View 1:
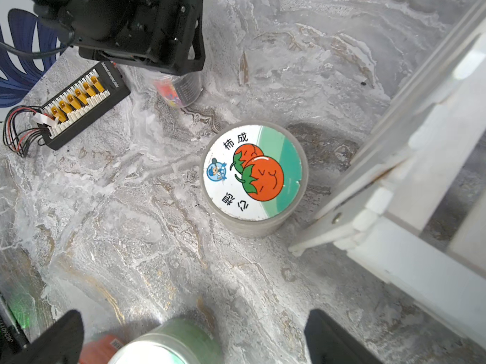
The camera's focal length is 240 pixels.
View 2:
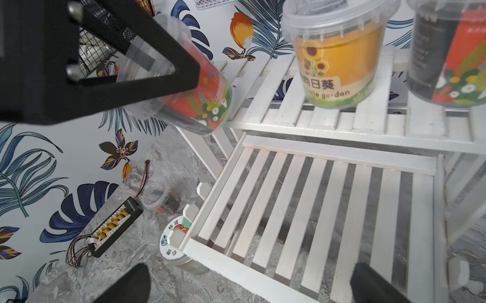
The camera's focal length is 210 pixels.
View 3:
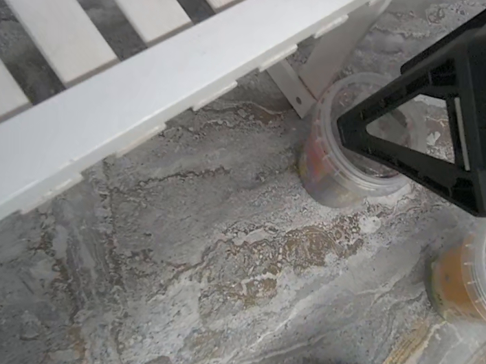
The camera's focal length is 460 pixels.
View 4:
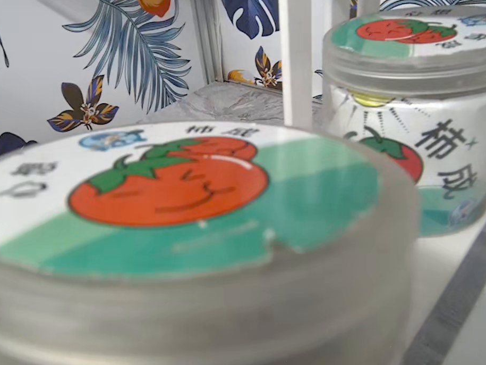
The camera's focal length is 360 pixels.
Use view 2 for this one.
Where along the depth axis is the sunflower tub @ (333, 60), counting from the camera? 5.2 inches
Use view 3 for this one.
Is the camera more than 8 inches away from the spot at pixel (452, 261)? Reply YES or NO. YES
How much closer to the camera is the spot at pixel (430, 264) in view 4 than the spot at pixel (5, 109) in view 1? 6.9 inches
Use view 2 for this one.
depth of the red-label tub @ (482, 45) 3.9 inches
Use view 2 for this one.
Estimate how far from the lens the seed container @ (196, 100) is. 6.5 inches
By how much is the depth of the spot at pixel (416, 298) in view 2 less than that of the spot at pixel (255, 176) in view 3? 4.9 inches
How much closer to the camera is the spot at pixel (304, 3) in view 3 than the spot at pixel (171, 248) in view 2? 7.3 inches
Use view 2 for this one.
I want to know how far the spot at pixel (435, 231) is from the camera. 7.9 inches
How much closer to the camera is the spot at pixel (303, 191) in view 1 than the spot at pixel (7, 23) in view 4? 11.7 inches
